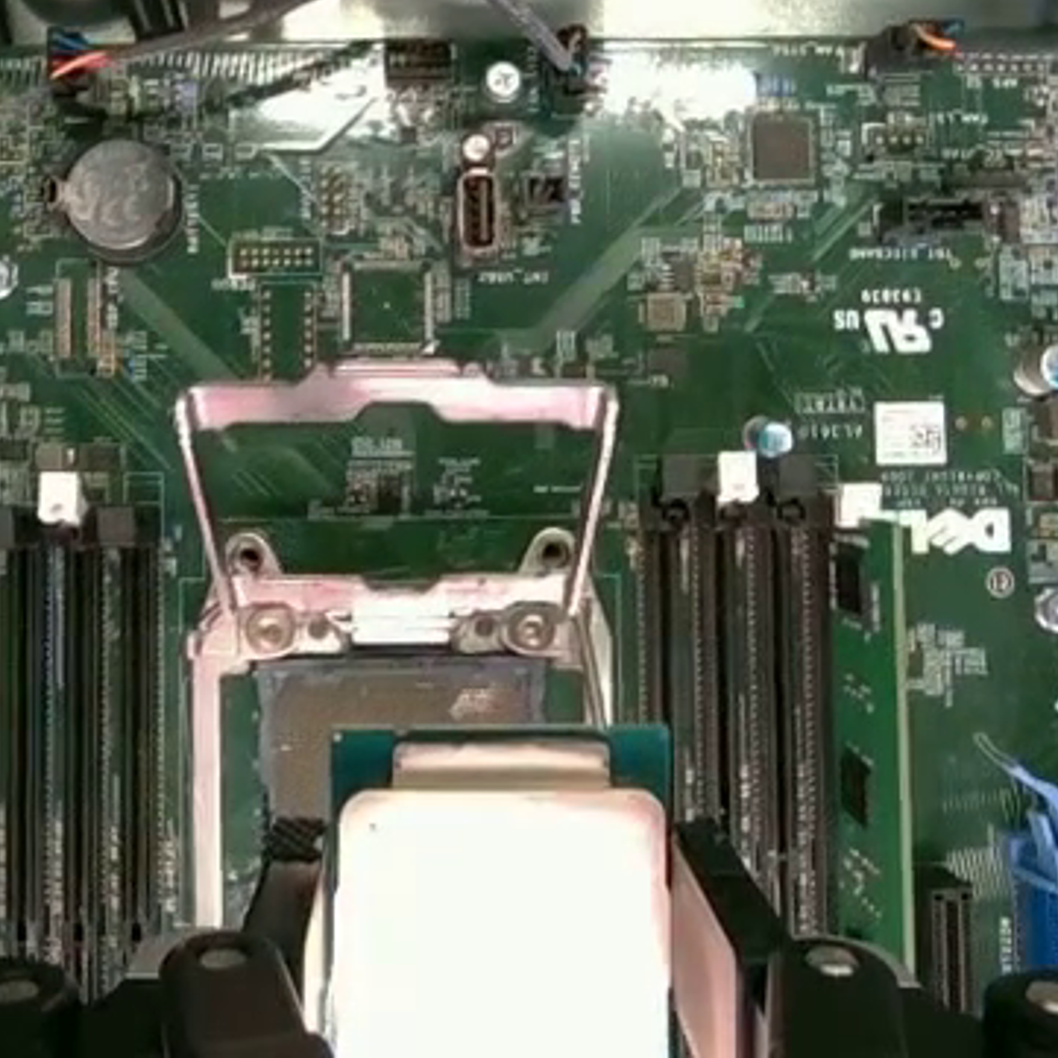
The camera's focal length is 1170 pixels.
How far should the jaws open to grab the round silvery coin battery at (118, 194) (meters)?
Something like 0.022 meters.

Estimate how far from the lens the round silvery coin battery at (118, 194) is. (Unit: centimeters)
20.9 centimeters from the camera.

